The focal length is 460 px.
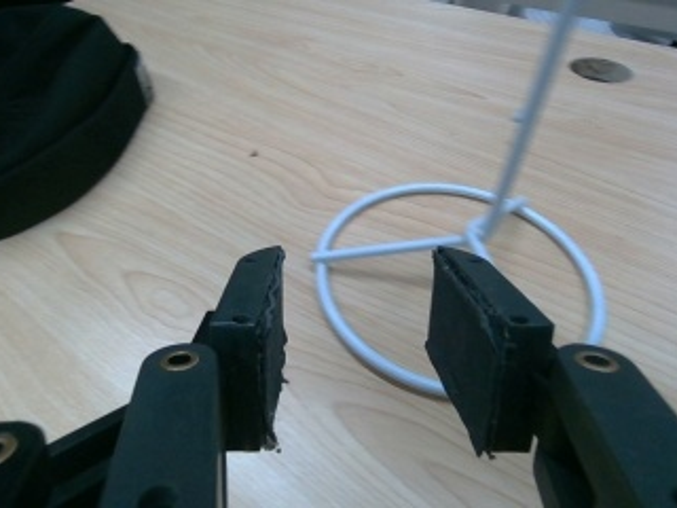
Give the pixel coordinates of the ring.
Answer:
[388,250]

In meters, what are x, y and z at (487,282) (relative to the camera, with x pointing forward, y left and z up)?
(0.088, -0.028, -0.005)

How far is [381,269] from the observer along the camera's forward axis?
0.751ft

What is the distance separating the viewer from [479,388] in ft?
0.264

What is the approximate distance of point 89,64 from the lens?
29.8 centimetres

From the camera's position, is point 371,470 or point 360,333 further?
point 360,333

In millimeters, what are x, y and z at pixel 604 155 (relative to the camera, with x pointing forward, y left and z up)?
(302, -171, 63)

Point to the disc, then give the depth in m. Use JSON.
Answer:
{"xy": [601, 70], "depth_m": 0.390}

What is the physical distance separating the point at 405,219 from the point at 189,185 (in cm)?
13.1

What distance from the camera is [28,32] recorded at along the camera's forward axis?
322 mm

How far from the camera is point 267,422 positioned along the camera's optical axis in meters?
0.078

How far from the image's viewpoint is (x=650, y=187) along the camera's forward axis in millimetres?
279

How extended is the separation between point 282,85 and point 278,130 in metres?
0.069

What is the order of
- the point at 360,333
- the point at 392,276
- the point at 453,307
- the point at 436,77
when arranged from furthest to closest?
1. the point at 436,77
2. the point at 392,276
3. the point at 360,333
4. the point at 453,307

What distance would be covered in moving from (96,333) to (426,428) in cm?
14.7

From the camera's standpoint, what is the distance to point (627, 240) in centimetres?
24.7

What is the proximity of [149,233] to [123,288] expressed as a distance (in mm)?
39

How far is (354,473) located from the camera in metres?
0.162

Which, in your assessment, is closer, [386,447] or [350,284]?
[386,447]
